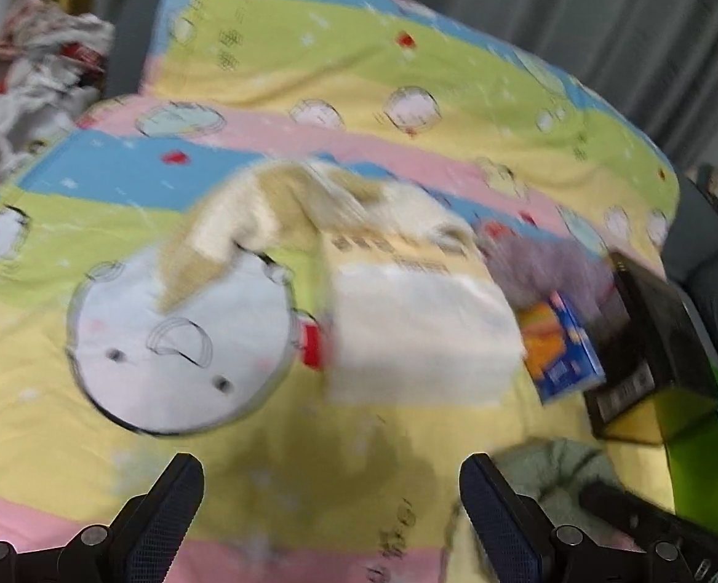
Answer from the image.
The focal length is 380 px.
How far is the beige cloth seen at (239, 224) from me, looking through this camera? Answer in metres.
0.242
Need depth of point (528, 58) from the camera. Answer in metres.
0.537
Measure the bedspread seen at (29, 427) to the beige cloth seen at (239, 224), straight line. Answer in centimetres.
18.2
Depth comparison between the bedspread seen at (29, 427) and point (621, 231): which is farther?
point (621, 231)
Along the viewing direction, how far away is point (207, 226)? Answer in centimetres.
23.2
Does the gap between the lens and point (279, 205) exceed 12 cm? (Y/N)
Y
